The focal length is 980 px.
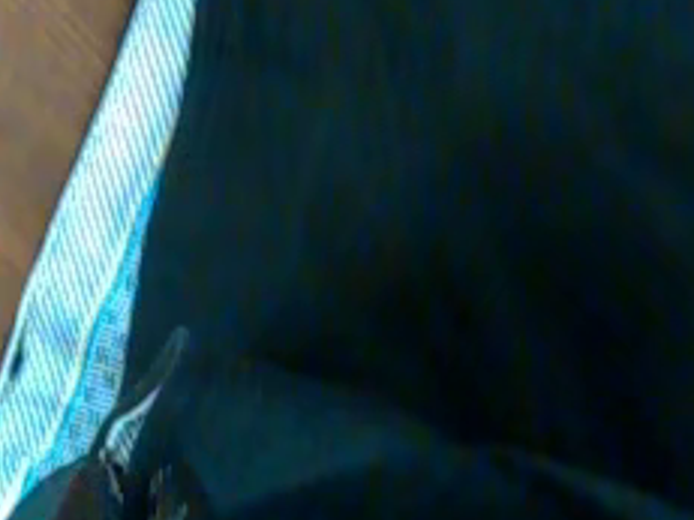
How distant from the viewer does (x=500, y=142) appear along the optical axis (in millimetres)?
283

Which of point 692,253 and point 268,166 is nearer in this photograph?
point 268,166

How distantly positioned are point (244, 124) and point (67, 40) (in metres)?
0.051

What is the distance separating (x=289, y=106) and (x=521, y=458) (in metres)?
0.124

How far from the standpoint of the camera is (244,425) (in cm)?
26.2

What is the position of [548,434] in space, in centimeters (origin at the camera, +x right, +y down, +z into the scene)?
(5.6, 5.0, 30.5)

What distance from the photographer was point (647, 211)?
30.9 centimetres

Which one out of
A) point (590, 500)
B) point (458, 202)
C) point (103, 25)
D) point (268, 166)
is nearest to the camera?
point (103, 25)

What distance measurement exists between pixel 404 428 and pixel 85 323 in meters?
0.096

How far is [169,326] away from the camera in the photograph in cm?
25.1

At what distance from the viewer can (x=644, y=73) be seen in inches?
11.83

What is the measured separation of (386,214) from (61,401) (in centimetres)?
9.9

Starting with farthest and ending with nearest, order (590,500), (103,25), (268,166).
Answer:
(590,500), (268,166), (103,25)

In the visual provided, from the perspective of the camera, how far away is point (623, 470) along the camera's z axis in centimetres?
31.8

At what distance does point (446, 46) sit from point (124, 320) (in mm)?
113

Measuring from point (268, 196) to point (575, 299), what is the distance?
101mm

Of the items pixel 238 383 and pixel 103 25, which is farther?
pixel 238 383

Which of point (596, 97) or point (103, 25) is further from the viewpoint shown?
point (596, 97)

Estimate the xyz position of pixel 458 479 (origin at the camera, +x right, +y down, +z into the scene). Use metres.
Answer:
(0.029, 0.061, 0.292)

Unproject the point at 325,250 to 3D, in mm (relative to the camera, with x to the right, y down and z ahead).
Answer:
(-6, -3, 264)

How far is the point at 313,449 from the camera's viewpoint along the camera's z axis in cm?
27.1

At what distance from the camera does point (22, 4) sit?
0.707 ft

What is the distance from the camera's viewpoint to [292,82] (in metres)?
0.254
